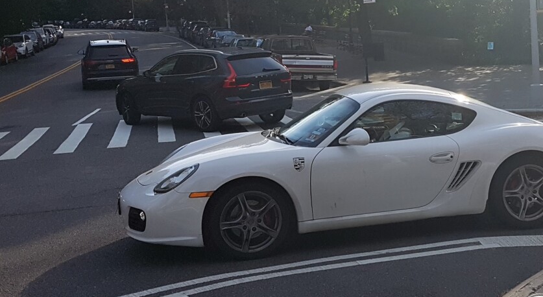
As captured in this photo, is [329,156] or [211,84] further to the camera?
[211,84]

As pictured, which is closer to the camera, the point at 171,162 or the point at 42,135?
the point at 171,162

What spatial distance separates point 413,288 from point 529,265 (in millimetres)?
1124

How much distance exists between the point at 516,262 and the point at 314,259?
5.60 feet

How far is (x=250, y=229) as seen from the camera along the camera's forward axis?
694 cm

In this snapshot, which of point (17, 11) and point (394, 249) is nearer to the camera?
point (394, 249)

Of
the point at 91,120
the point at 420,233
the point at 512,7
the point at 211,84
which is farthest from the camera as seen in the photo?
the point at 512,7

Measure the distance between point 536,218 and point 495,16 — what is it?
27.6 metres

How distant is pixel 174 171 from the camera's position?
7.10 metres

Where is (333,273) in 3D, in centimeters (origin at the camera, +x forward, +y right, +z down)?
(652, 51, 103)

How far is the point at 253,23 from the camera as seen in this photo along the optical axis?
71933 mm

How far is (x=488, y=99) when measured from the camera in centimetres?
2092

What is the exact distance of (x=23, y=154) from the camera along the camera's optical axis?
14.7 metres

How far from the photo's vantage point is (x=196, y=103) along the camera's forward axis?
16.5 meters

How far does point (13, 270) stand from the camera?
7.16 m

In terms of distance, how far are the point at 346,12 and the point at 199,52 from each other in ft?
96.6

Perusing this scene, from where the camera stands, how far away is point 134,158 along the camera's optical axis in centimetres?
1332

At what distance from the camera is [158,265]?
7.02 metres

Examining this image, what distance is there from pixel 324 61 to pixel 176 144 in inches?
445

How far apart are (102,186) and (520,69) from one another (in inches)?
907

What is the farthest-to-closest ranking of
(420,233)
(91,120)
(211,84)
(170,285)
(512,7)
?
(512,7) > (91,120) > (211,84) > (420,233) > (170,285)

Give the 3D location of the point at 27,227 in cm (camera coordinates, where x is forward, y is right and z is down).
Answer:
(879, -267, 87)

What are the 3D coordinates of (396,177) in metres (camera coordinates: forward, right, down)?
(7.12, 1.13, 0.26)
